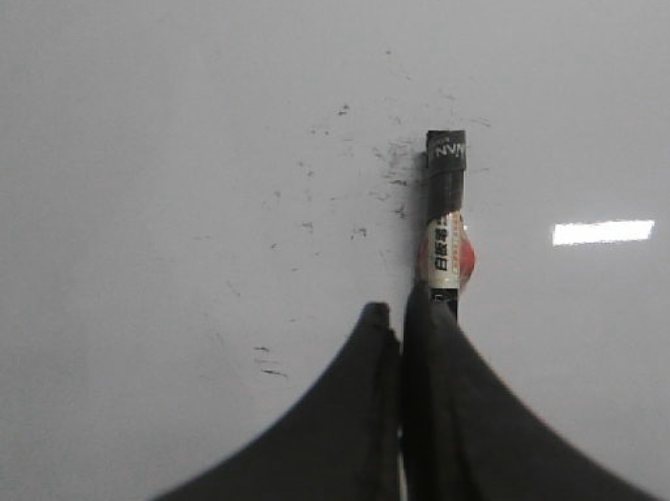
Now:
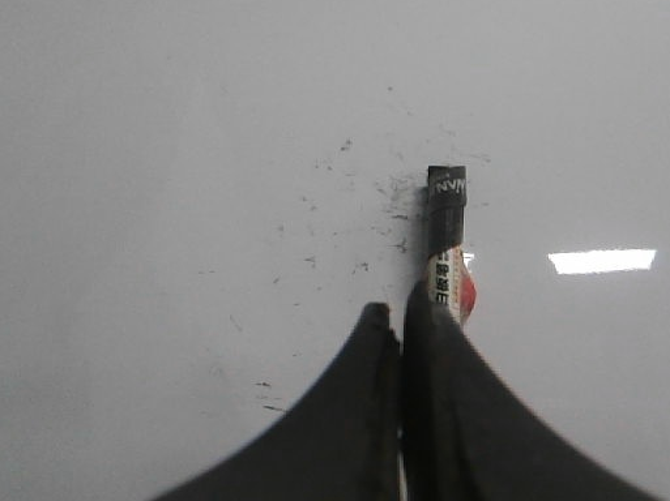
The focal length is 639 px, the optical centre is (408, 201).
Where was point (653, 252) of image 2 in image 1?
[651, 223]
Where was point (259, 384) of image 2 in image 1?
[257, 348]
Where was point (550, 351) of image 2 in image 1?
[548, 317]
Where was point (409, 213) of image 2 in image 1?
[408, 178]
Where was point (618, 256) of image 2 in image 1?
[617, 223]
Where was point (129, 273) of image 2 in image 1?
[125, 237]
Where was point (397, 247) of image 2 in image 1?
[396, 212]
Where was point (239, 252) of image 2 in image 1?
[236, 217]
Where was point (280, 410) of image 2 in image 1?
[278, 374]
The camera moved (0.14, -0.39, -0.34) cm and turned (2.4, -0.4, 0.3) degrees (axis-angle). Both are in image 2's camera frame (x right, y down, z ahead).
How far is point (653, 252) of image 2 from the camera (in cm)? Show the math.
In image 1: (651, 223)
Lens distortion: small
Corrected for the turn = (651, 223) rotated by (-2.4, 0.4, -0.3) degrees = (657, 249)
Shift in x = 657 - 653 = 4 px, too small to triangulate
Estimated depth ≈ 35.8 cm
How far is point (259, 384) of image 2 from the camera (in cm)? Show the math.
In image 1: (257, 348)
Lens distortion: small
Corrected for the turn = (257, 348) rotated by (-2.4, 0.4, -0.3) degrees = (261, 377)
Shift in y = 377 - 384 = -7 px, too small to triangulate
Estimated depth ≈ 34.8 cm
